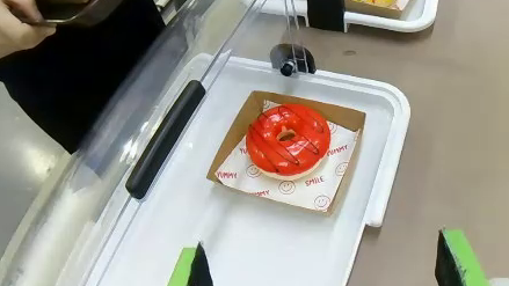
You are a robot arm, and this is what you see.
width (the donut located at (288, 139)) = 9.2cm
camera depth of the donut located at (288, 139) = 47.0cm
